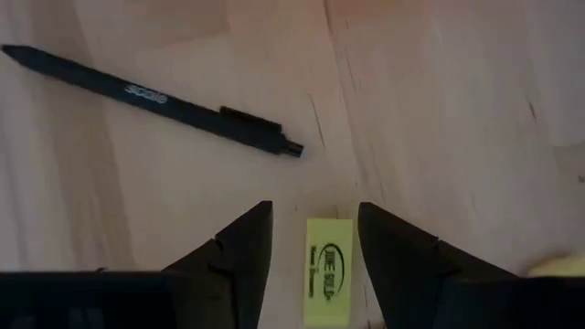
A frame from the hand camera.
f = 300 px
Q: How far does the point at (537, 58) sit from the point at (394, 260)? [cm] No need to be exact. Say it as you would aloud.
A: thirteen centimetres
Q: Estimate how far from the lens the point at (259, 156) is. [cm] No need to be exact. Say it as you would aloud.
A: fourteen centimetres
Q: From this vantage point, how far off is the point at (232, 15)? [cm] No need to be exact. Say it as you would aloud.
A: fourteen centimetres
Q: How much larger is the depth of the point at (94, 113) than that of the point at (394, 260)? [cm] No need to be exact. Say it as you would aloud.
A: six centimetres
